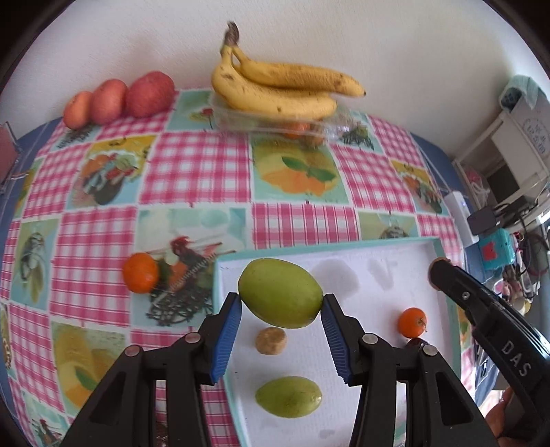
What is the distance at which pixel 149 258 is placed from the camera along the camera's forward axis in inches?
6.14

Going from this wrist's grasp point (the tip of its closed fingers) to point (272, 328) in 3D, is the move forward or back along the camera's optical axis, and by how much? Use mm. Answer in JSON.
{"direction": "forward", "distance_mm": 34}

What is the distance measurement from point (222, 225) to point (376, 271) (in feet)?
0.583

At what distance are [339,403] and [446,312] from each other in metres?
0.199

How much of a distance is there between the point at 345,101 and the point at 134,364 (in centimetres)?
47.8

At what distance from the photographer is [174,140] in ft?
0.751

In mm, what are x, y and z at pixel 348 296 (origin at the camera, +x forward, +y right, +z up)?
(206, 73, -56)

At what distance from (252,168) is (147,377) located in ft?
0.736

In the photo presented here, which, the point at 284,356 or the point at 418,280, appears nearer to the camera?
the point at 284,356

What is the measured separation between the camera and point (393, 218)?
10.17 inches

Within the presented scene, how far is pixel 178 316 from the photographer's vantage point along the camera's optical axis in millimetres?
165

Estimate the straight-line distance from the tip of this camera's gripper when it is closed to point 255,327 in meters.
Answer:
0.064

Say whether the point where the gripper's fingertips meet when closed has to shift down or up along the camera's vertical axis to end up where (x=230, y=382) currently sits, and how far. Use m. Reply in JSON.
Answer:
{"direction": "down", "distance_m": 0.074}

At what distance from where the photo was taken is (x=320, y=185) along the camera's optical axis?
246 mm

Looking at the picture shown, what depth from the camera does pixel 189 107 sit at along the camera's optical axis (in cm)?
26.3

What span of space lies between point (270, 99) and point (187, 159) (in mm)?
119

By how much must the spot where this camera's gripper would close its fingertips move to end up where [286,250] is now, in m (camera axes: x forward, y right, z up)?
(0.053, 0.007, 0.027)

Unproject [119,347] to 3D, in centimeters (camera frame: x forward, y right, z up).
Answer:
(13.7, -15.0, -9.9)

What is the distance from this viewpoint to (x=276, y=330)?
164 mm

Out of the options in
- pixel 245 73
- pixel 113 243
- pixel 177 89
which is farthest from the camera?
pixel 177 89

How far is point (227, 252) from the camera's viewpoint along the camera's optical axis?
197 millimetres

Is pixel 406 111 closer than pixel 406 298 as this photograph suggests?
No

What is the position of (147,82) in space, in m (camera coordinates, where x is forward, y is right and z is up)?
(0.192, -0.188, 0.228)

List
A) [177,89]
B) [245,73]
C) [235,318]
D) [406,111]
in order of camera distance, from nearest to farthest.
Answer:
[235,318]
[245,73]
[177,89]
[406,111]

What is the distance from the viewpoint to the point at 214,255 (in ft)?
0.634

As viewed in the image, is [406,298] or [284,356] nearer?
[284,356]

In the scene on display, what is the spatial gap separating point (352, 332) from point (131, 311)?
0.186 metres
